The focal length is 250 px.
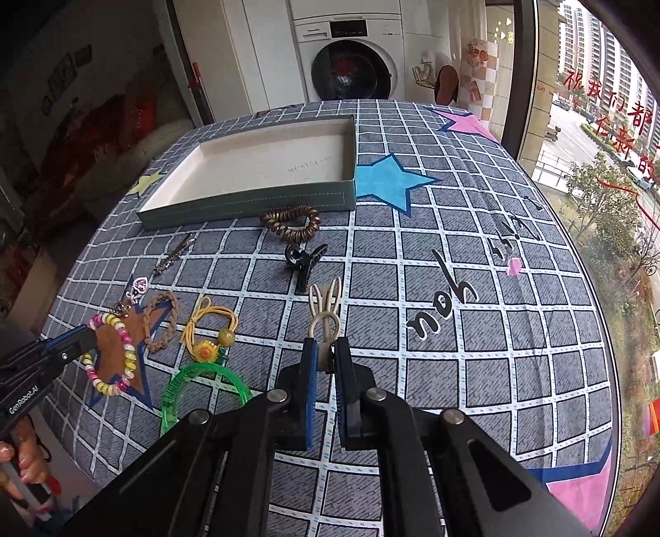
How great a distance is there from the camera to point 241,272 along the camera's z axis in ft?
0.726

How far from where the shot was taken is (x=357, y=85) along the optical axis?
3.496 ft

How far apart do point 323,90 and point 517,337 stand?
1.553 meters

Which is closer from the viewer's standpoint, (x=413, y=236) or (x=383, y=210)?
(x=413, y=236)

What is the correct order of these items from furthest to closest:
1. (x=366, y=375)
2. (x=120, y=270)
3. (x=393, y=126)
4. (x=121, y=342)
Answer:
(x=393, y=126)
(x=120, y=270)
(x=121, y=342)
(x=366, y=375)

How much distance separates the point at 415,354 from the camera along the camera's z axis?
0.159 metres

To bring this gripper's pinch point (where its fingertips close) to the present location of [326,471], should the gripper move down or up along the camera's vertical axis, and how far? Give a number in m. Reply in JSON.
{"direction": "down", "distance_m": 0.080}

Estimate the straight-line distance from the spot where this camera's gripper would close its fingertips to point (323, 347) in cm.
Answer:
0.3

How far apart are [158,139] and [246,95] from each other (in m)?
0.509

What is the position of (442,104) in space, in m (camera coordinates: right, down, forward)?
(0.607, -0.900, 0.948)

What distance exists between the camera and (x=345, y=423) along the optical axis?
6.7 centimetres

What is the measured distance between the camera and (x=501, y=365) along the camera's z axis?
141 mm

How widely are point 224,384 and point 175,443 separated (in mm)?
123

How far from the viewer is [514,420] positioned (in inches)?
4.61

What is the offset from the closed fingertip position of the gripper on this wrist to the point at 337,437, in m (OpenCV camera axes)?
(0.008, 0.060, 0.008)

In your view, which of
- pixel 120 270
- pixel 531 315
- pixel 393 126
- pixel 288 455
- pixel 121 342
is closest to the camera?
pixel 288 455

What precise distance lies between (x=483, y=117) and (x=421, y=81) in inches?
18.26

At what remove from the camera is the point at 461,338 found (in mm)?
159

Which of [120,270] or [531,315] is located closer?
[531,315]

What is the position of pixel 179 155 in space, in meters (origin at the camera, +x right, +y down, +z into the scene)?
(-0.330, -0.291, 0.464)

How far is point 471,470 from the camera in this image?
40 mm

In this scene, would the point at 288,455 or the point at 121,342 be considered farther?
the point at 121,342

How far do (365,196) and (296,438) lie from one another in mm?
248

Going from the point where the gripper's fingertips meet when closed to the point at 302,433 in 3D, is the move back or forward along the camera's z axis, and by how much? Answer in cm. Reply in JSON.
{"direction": "back", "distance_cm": 6.7}

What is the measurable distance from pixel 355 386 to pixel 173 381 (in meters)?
0.150

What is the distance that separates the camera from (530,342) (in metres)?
0.144

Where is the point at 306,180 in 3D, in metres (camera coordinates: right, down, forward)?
(-0.020, -0.122, 0.288)
